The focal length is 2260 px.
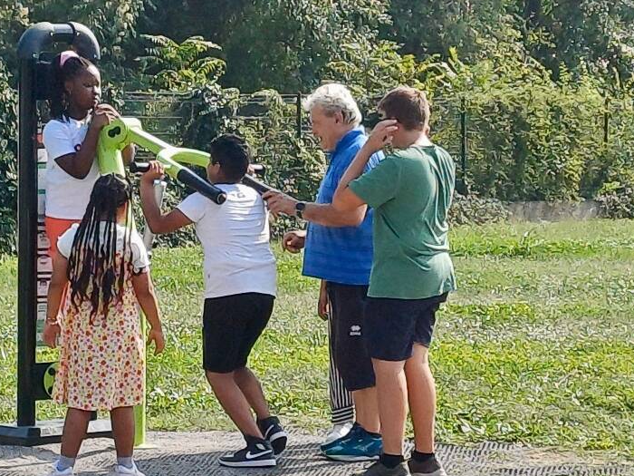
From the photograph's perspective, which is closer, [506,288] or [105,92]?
[506,288]

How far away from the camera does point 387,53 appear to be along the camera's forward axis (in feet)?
148

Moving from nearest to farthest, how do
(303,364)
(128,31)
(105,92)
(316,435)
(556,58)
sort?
(316,435), (303,364), (105,92), (128,31), (556,58)

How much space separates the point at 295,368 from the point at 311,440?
10.4 feet

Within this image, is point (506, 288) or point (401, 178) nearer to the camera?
point (401, 178)

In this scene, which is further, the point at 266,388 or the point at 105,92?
the point at 105,92

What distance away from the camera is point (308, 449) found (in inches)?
472

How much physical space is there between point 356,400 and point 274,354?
15.7 ft

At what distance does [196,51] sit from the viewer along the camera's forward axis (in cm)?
4134

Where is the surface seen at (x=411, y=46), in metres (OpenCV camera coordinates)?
(2.19, -4.42, 52.43)

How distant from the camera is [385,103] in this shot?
1042 centimetres

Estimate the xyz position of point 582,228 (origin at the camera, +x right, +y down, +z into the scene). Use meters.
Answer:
(4.26, -0.15, 36.30)

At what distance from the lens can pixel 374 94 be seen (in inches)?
1529

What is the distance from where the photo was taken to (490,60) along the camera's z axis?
50.2 m

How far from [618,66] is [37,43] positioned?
45307mm

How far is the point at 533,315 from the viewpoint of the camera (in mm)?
19788

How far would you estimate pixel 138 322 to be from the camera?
1048cm

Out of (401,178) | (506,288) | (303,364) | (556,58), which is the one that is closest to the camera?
(401,178)

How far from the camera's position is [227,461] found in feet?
36.7

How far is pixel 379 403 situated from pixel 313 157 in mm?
24850

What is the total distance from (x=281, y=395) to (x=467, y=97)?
86.1 feet

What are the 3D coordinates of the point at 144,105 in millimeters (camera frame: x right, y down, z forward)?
(-2442, -1872, 32069)

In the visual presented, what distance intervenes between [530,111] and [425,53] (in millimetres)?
12011
